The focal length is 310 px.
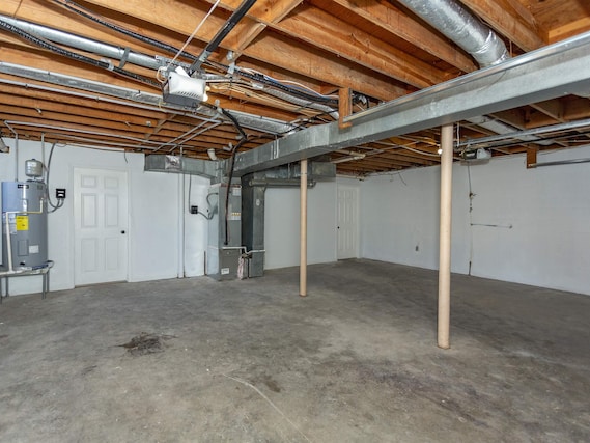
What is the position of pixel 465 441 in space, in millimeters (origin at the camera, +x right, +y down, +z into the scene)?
(951, 1230, 1767)

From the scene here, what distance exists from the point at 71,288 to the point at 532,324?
253 inches

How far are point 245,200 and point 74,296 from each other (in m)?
3.16

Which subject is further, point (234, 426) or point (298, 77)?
point (298, 77)

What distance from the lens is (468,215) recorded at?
6.51 m

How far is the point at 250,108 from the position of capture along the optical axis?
3366 millimetres

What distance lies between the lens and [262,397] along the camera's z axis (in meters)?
2.13

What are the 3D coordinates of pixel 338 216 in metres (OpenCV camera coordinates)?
(1.16, -0.14, 8.42)

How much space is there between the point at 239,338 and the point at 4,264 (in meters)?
3.48

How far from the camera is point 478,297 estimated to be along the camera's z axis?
476 centimetres

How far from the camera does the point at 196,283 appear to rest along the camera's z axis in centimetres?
543

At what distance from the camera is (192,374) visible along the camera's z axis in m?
2.42

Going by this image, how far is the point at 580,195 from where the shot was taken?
16.7 ft

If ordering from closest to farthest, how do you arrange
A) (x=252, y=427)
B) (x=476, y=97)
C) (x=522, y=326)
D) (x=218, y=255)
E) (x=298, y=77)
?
(x=252, y=427) < (x=476, y=97) < (x=298, y=77) < (x=522, y=326) < (x=218, y=255)

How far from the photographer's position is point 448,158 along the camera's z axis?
292 cm

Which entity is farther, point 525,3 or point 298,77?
point 298,77

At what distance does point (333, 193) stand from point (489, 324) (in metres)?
4.99

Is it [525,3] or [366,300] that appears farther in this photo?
[366,300]

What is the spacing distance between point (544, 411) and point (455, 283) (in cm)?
376

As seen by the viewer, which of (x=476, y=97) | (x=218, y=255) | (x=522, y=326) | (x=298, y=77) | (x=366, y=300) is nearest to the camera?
(x=476, y=97)

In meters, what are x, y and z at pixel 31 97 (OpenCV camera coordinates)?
(-2.56, -1.21, 3.00)

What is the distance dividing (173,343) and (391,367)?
198 cm

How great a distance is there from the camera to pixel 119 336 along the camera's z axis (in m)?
3.09
